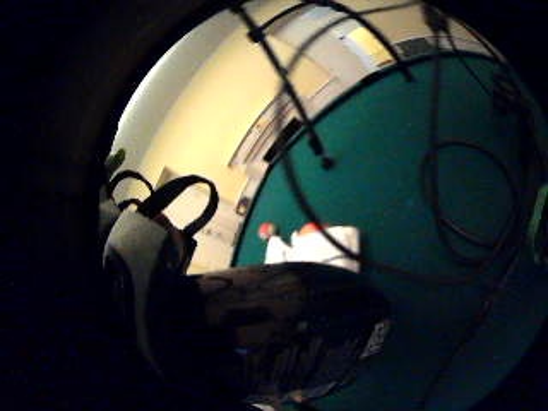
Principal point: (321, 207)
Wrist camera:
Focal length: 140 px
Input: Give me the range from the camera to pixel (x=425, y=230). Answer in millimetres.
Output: 128
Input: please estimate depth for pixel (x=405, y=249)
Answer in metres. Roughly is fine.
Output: 0.14
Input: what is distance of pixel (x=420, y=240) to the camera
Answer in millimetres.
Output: 128
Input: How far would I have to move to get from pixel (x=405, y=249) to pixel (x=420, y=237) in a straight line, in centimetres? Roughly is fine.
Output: 2
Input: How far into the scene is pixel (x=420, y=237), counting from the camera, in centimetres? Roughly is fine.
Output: 13
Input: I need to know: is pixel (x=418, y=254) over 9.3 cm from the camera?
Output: Yes.
